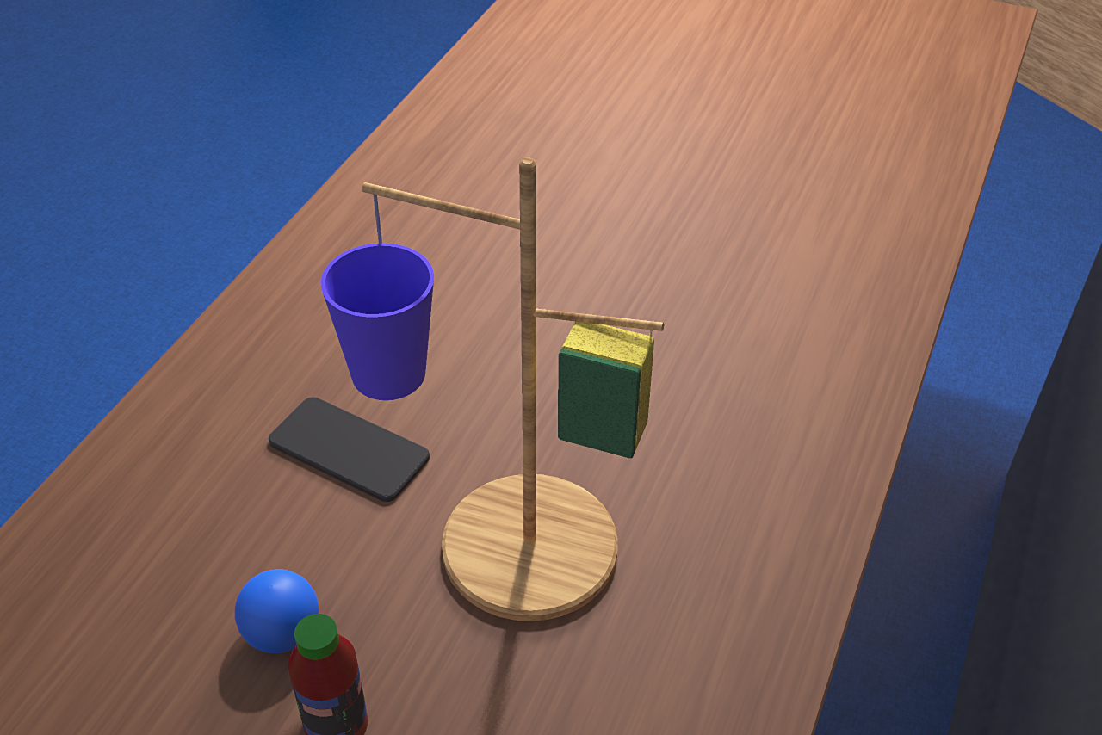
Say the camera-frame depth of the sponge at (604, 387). around 873 millimeters
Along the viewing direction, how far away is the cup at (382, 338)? around 866 millimeters
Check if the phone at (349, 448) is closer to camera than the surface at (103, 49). yes
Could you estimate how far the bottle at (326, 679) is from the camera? around 895 millimeters
